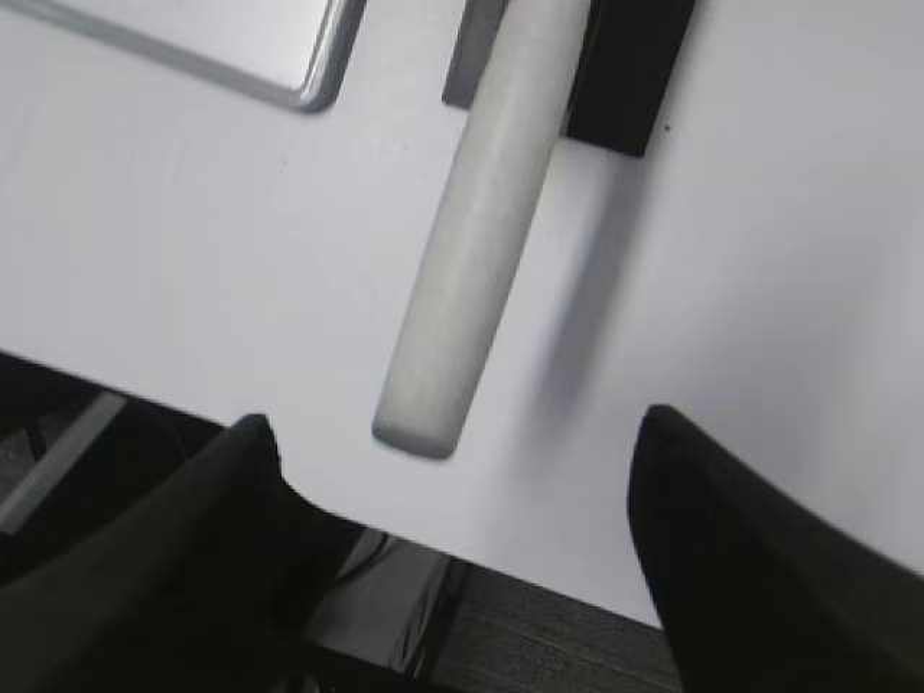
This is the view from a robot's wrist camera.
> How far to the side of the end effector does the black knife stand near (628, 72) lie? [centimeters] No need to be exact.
Right 7 centimeters.
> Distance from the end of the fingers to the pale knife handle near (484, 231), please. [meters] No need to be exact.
0.04 meters.
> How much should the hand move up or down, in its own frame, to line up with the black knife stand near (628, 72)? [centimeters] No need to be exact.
Up 5 centimeters.
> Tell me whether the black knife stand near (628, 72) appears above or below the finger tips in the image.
Above.
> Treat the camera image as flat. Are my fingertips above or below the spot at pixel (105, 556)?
Above.
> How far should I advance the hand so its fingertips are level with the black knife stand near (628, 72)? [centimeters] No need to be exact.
17 centimeters.
